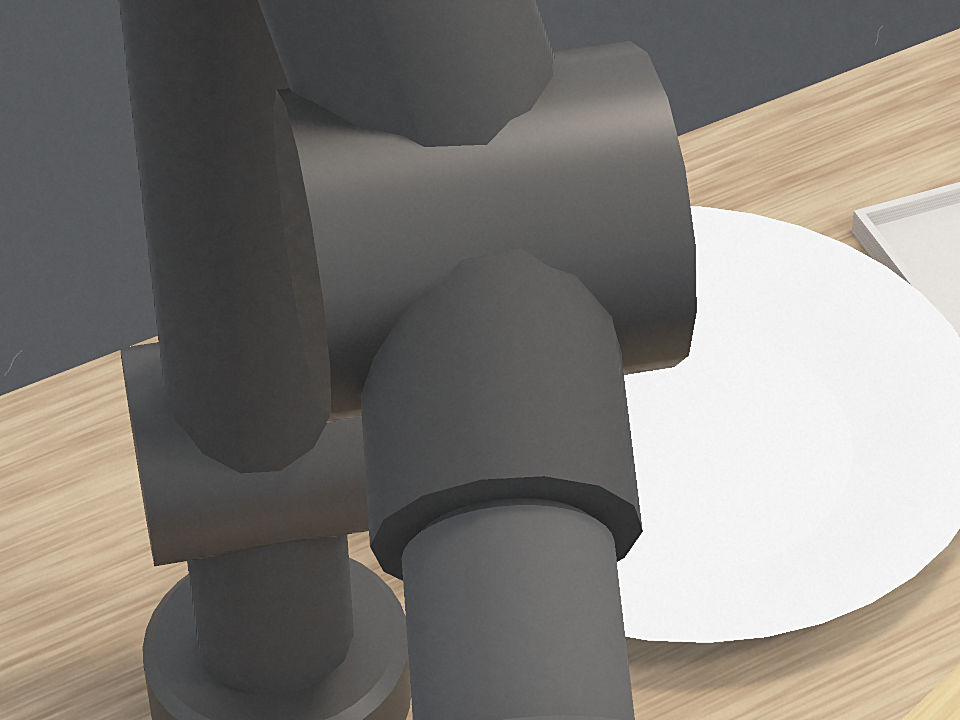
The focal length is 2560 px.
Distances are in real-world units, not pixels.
spatial distance the point at (x=668, y=406) to the point at (x=955, y=97): 23.7 cm
distance from camera to the point at (x=143, y=53): 61.1 cm
the point at (x=399, y=19) camera distance: 48.7 cm
the point at (x=729, y=110) depth estimate: 212.1 cm
the point at (x=668, y=406) camera distance: 97.3 cm
the point at (x=955, y=97) depth (from camera): 111.6 cm
distance camera to the point at (x=136, y=327): 193.6 cm
depth of the point at (x=529, y=159): 49.4 cm
